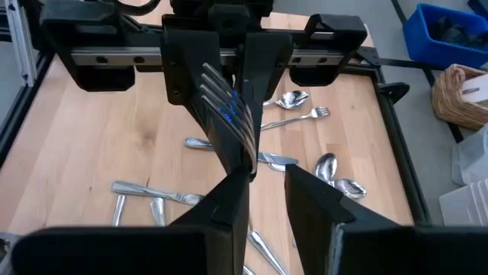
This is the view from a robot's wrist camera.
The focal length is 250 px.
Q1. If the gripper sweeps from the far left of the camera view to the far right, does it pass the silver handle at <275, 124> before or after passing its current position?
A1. after

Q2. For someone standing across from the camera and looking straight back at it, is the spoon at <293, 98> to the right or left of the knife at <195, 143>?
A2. left

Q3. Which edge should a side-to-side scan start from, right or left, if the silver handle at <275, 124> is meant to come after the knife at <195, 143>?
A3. left

